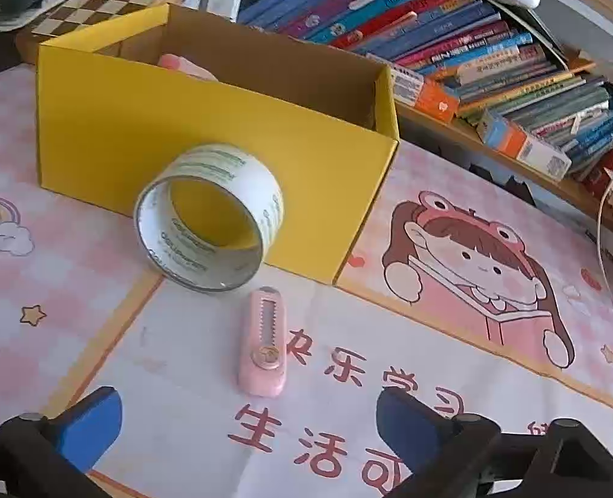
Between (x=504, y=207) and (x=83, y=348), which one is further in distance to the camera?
(x=504, y=207)

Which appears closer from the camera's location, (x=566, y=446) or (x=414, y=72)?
(x=566, y=446)

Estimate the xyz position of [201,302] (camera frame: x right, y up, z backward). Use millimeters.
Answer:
(-65, -33, -275)

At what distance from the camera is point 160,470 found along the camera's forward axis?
0.611 feet

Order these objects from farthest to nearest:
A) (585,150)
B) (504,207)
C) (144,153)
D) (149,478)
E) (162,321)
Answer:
(585,150)
(504,207)
(144,153)
(162,321)
(149,478)

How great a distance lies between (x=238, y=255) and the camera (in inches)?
11.96

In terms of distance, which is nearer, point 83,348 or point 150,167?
point 83,348

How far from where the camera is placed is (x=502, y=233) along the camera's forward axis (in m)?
0.493

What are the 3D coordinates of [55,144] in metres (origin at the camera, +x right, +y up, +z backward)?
(-0.177, 0.079, -0.283)

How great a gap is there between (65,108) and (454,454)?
0.983 ft

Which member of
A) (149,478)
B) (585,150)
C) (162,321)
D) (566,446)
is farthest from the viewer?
(585,150)

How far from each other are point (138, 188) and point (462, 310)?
0.268 metres

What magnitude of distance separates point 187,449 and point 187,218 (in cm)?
16.1

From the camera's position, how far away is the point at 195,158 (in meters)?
0.248

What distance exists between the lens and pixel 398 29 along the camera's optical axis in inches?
23.87

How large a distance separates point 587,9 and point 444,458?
74.0cm

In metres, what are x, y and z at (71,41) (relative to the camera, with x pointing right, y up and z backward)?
(-0.162, 0.154, -0.269)

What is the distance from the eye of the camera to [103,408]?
0.348ft

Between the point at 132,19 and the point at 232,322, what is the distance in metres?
0.285

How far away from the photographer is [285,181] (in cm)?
27.8

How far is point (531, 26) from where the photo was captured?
55.8 cm

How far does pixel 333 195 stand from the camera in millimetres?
279

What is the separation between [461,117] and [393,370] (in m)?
0.499
